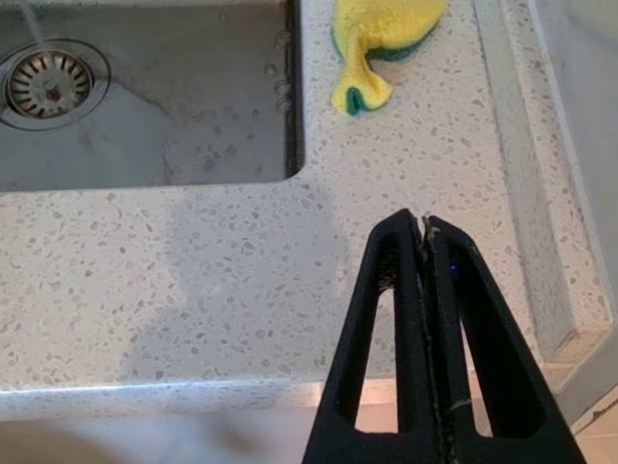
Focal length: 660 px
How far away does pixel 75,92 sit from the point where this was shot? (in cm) 66 cm
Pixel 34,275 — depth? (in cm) 31 cm
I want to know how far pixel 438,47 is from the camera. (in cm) 38 cm
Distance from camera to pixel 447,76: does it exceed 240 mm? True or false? true
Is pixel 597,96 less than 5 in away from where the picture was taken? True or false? false
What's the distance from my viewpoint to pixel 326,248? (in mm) 309 mm
